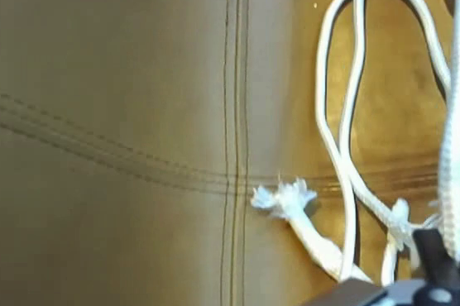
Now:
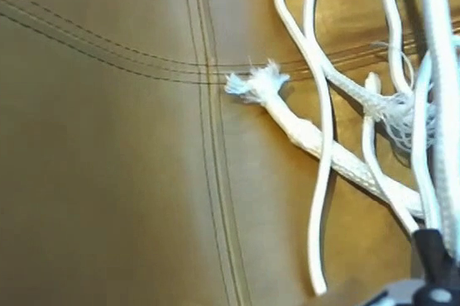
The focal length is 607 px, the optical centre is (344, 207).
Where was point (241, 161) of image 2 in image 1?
[257, 275]
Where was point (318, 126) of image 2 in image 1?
[340, 247]
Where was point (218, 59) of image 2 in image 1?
[249, 170]
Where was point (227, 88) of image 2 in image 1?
[253, 201]
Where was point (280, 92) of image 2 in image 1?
[306, 208]
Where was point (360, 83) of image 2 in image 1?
[387, 206]
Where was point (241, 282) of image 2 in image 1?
out of view
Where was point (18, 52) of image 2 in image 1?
[42, 173]
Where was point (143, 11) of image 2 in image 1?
[180, 123]
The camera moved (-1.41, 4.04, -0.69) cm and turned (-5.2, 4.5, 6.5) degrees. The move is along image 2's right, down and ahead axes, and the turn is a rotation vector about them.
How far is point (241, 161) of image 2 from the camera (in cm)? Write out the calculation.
Same point in image 1: (257, 275)
Lens distortion: small
Corrected for the turn = (257, 275) rotated by (5.2, -4.5, -6.5) degrees = (214, 232)
Shift in y = 232 - 161 = 71 px
Pixels from centre = 232 - 207 = 25 px
Depth = (focal length * move down - pixels from centre * move ahead) / shift = (607 * 4.04 - 25 * (-0.69)) / 71 = (2452.28 - (-17.25)) / 71 = 2469.53 / 71 = 34.8 cm
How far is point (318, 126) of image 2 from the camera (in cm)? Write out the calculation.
Same point in image 1: (340, 247)
Lens distortion: small
Corrected for the turn = (340, 247) rotated by (5.2, -4.5, -6.5) degrees = (294, 195)
Shift in y = 195 - 126 = 69 px
Pixels from centre = 195 - 207 = -12 px
Depth = (focal length * move down - pixels from centre * move ahead) / shift = (607 * 4.04 - (-12) * (-0.69)) / 69 = (2452.28 - 8.28) / 69 = 2444 / 69 = 35.4 cm
